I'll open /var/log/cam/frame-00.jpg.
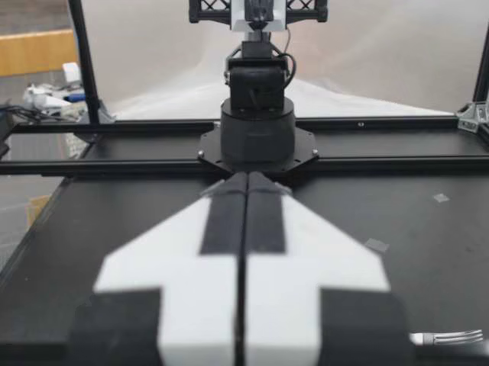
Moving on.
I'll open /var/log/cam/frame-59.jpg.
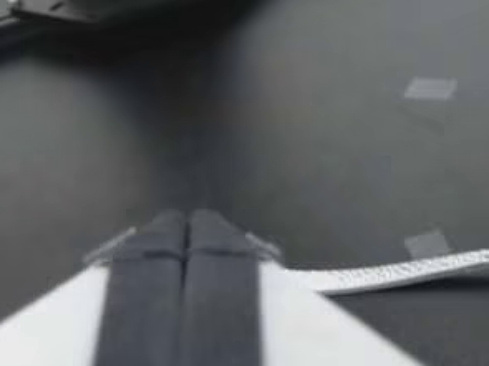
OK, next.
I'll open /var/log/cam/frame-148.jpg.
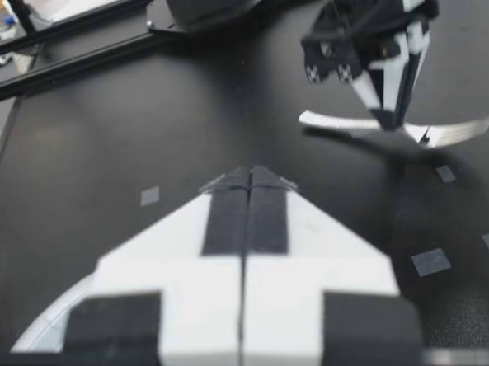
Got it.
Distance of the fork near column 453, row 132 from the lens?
Around 455 mm.

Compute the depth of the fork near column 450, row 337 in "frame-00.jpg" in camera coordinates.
Around 487 mm.

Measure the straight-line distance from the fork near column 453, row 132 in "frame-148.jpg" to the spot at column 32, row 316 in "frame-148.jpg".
Around 392 mm.

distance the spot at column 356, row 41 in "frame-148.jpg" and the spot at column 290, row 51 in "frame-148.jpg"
Around 296 mm.

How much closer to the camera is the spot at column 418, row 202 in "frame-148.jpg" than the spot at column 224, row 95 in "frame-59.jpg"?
255 mm.

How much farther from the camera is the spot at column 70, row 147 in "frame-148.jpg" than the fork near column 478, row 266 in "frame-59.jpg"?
128 mm.

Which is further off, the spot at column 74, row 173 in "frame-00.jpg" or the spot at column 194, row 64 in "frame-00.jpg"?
The spot at column 194, row 64 in "frame-00.jpg".

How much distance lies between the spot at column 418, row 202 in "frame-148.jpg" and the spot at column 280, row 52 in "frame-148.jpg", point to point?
Around 316 mm.

